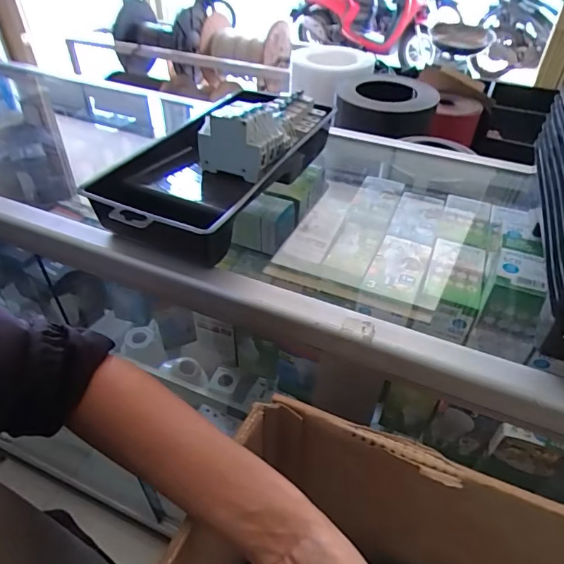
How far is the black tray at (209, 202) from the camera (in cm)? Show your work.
Edge pixels: (122, 236), (332, 109)
True span ≈ 29.3 cm
Span in pixels = √((332 - 122)² + (236 - 109)²) = 245 px
Focal length ≈ 440 px
Depth = focal length · true span / span in pixels = 440 · 29.3 / 245 = 52.6 cm
